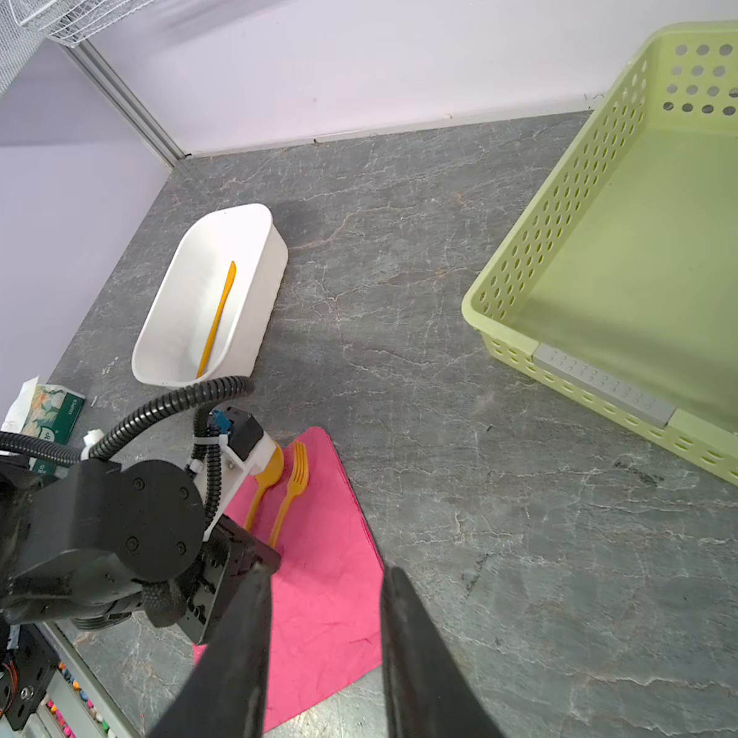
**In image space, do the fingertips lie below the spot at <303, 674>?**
No

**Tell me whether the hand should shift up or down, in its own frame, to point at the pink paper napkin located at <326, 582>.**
Down

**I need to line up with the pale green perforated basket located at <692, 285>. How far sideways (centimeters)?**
Right 29.1 centimetres

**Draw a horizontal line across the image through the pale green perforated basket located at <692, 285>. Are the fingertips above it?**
No

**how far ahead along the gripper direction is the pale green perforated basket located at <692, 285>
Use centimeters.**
~24.7 centimetres

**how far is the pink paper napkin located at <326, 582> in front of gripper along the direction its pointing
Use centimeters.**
~17.6 centimetres

